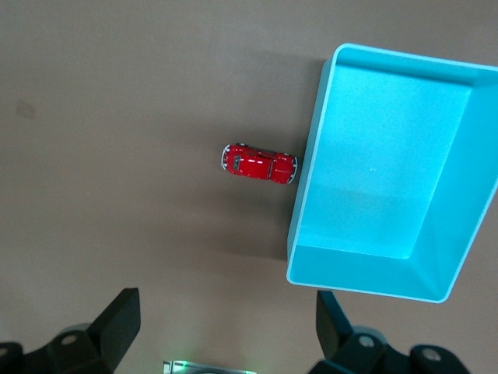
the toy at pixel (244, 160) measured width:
5 centimetres.
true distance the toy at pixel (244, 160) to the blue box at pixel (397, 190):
26 centimetres.
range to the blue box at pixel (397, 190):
49 centimetres.
